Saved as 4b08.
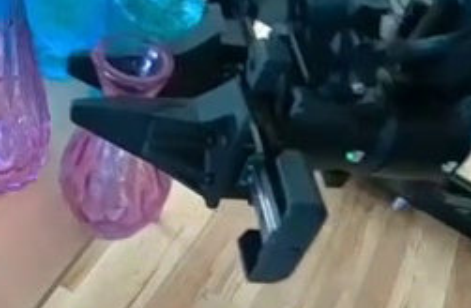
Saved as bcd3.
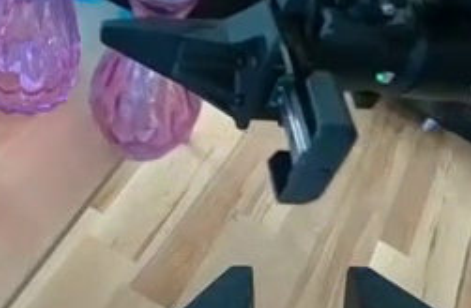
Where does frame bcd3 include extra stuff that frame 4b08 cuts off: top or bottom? Bottom
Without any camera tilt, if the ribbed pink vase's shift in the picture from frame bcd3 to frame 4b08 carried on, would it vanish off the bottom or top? Bottom
